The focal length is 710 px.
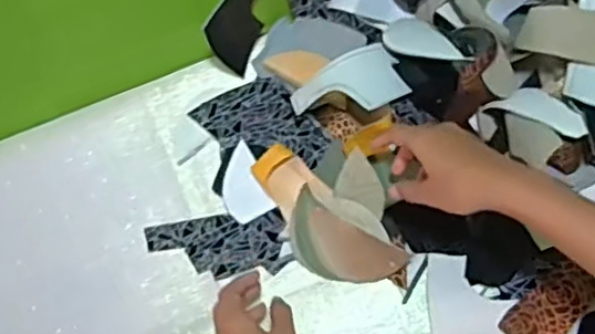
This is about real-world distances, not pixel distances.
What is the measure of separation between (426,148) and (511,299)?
0.18 metres

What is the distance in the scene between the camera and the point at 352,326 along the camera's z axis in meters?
0.67

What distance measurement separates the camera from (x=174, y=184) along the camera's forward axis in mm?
736

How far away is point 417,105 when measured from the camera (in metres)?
0.70

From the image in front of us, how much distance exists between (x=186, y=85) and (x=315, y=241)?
0.740 ft

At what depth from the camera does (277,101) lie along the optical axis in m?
0.74

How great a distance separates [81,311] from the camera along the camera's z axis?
2.319 ft

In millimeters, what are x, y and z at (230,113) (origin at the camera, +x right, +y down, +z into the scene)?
(-69, -55, 744)

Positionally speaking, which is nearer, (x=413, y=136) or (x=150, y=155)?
(x=413, y=136)

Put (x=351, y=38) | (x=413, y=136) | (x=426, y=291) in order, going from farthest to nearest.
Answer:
(x=351, y=38) > (x=426, y=291) > (x=413, y=136)

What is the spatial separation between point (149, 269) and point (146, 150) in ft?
0.41

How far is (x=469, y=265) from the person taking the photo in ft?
2.18

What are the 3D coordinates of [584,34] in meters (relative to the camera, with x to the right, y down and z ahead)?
(0.263, -0.120, 0.644)

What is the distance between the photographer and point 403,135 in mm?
583

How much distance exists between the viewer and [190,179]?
734mm

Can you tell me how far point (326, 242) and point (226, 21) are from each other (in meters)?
0.23

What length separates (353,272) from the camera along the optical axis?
26.32 inches

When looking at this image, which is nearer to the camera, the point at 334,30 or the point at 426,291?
the point at 426,291

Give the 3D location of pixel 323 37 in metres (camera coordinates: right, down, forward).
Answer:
(0.028, -0.136, 0.755)

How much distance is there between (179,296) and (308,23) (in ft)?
1.02

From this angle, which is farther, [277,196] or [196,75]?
[196,75]

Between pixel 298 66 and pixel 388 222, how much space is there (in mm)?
196

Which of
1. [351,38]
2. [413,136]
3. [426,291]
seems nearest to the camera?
[413,136]
